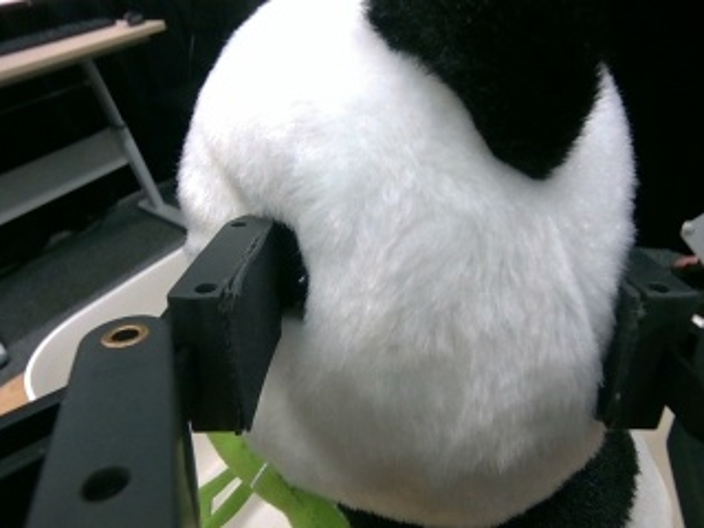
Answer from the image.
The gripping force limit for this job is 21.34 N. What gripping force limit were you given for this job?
21.34 N
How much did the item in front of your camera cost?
Can't tell from the photo.
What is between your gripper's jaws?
A black-and-white plush toy.
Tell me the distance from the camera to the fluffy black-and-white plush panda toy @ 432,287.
7.7 cm
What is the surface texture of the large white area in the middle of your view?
It looks soft and fluffy, like short fur.
